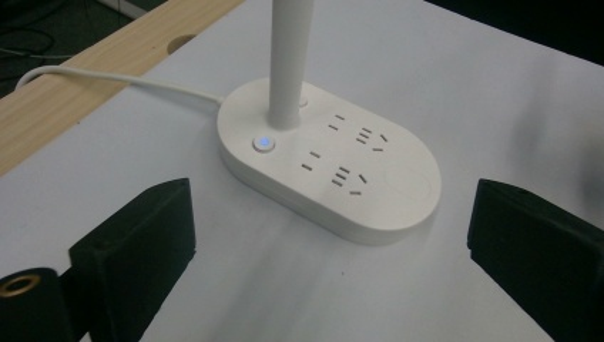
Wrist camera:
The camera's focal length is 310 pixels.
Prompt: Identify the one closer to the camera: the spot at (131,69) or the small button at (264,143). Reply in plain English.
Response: The small button at (264,143) is closer.

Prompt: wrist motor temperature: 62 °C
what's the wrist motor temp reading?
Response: 62 °C

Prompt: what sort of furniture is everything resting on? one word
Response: table

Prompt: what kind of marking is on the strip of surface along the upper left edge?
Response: light wood grain

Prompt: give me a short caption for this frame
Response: Gripper over a white outlet base

